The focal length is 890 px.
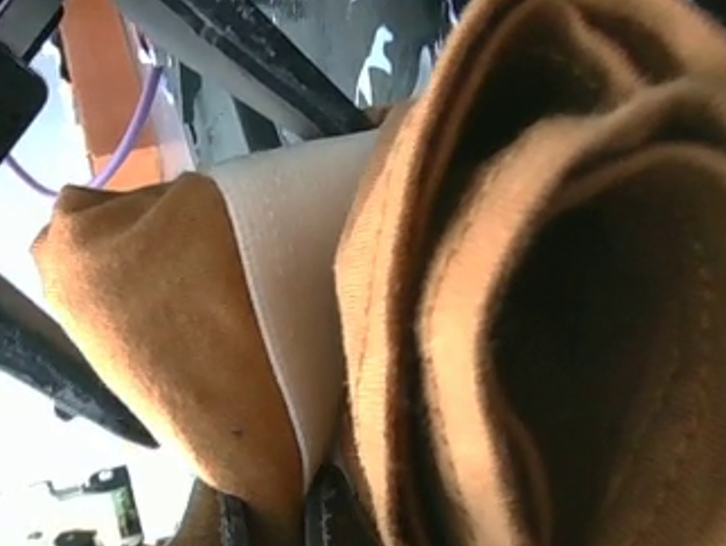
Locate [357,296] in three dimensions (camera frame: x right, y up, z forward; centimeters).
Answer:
(-0.1, -0.2, 8.9)

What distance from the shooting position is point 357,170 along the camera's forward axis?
0.412ft

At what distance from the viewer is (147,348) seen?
0.380 ft

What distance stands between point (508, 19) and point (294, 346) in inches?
2.27

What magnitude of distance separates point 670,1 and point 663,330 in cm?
2.5

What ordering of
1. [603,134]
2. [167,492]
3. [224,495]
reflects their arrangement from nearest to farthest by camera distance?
[603,134]
[224,495]
[167,492]

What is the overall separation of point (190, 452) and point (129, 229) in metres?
0.031

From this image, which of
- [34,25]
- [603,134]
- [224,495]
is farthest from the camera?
[34,25]

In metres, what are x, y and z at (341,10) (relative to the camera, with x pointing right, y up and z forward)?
(-0.004, 0.049, 0.170)

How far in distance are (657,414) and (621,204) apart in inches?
0.69

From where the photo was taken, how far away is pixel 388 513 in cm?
8.4

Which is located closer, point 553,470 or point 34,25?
point 553,470

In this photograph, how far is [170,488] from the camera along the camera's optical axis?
1.024 metres

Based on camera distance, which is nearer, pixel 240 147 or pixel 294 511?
pixel 294 511

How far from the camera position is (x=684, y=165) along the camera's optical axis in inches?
2.49

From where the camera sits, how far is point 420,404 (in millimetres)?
79

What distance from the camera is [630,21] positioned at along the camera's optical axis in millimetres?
67

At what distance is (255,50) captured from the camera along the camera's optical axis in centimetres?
13.2

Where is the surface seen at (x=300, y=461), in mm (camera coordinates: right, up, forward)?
(-9, -26, 119)

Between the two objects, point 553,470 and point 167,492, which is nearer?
point 553,470

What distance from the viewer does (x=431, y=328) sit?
0.235 feet

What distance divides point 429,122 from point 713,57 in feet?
0.069
